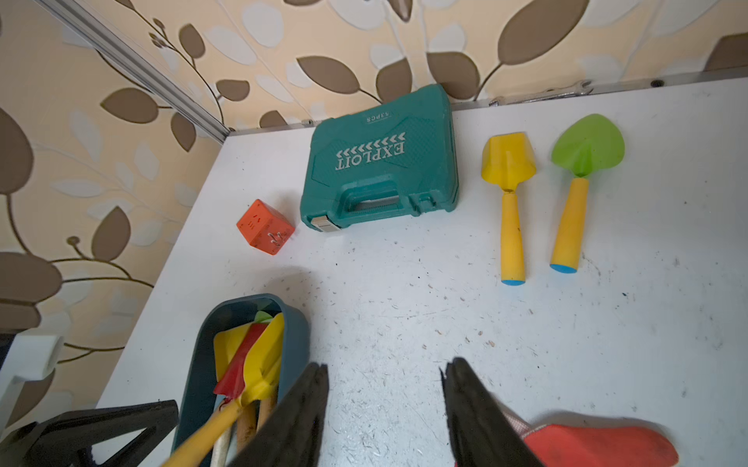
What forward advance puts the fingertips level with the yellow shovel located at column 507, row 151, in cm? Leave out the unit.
29.4
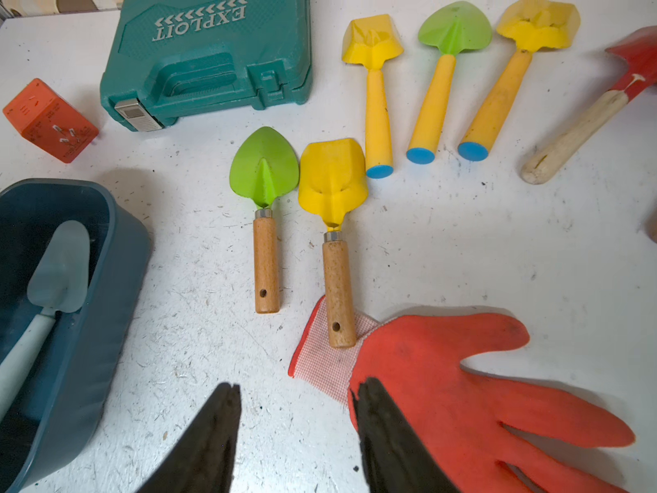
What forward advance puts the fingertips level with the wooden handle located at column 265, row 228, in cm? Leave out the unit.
16.5
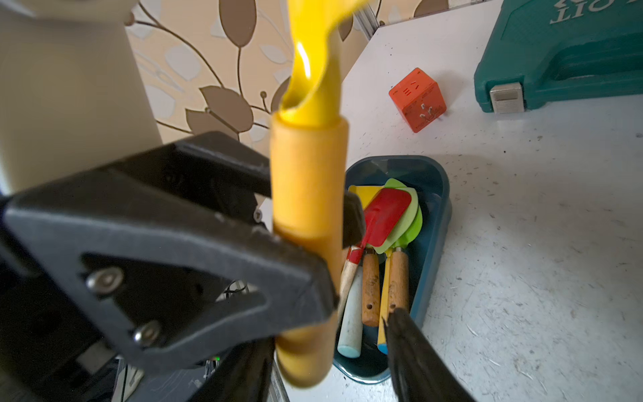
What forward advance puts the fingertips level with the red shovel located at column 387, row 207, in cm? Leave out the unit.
20.5
